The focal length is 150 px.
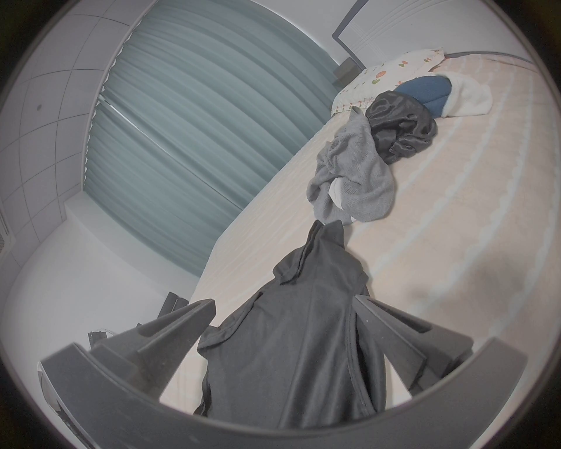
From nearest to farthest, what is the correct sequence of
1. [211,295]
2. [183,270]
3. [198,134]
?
[211,295] < [198,134] < [183,270]

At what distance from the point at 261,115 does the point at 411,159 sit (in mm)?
1324

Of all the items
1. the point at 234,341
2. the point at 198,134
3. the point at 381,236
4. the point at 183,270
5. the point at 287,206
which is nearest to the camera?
the point at 381,236

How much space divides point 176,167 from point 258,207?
3.947ft

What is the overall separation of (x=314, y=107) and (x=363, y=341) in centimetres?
155.0

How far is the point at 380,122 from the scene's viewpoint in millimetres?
236

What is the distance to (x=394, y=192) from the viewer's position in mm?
220

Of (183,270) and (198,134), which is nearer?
(198,134)

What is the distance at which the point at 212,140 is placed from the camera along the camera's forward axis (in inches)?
49.22

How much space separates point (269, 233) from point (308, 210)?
0.593 feet

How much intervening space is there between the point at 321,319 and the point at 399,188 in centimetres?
24.4

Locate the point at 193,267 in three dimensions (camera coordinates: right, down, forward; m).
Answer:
(-1.416, 0.692, 2.229)

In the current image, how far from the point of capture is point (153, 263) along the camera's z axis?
6.259 ft

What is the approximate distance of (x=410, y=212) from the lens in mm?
178

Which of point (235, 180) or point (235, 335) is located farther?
point (235, 180)

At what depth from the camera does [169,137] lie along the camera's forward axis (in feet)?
3.880

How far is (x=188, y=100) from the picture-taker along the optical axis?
1014mm

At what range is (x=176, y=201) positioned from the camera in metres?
1.583

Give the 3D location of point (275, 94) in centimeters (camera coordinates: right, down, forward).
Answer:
(-4.2, -111.8, 105.3)

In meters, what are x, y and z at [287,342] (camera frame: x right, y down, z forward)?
(0.011, 0.188, 0.205)

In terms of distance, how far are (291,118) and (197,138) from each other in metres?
0.902

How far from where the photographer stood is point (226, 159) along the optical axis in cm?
136.0

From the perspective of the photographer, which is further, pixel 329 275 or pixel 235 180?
pixel 235 180
